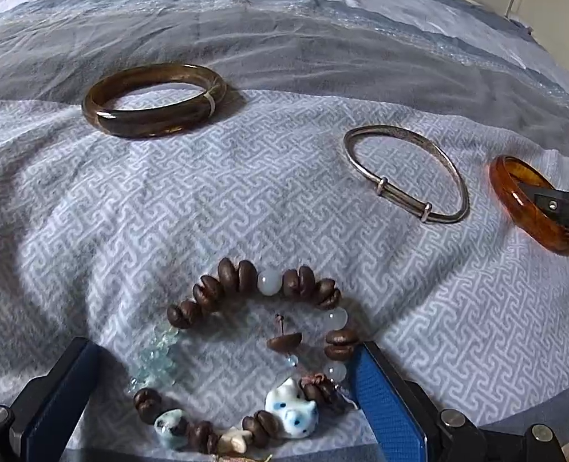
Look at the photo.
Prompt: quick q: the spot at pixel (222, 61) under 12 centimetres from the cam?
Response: No

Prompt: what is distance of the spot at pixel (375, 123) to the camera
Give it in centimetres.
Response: 18.5 centimetres

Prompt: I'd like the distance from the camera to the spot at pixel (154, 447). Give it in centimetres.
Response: 7.2 centimetres

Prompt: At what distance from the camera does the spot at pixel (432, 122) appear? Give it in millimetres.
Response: 202 millimetres

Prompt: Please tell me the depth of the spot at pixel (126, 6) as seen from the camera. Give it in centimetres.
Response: 26.7 centimetres

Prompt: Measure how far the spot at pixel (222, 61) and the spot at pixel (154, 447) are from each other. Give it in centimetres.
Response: 20.6 centimetres

